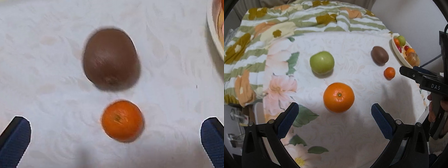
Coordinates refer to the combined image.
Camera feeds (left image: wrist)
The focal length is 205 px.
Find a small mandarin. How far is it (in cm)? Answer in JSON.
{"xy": [122, 120], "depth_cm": 16.3}
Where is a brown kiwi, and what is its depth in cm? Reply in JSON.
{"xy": [110, 58], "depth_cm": 18.2}
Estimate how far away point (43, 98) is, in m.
0.212
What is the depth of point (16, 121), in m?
0.099
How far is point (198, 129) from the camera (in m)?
0.177
